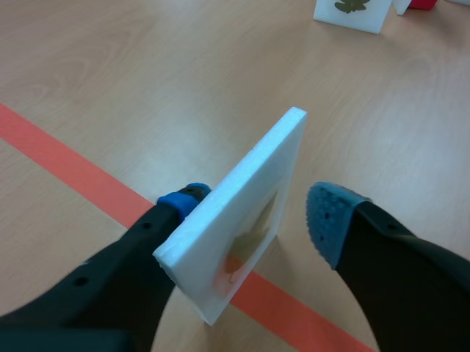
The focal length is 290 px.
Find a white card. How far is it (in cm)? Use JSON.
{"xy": [363, 15], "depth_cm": 26.1}
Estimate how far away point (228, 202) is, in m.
0.078
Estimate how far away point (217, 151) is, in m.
0.191
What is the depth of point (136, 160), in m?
0.185
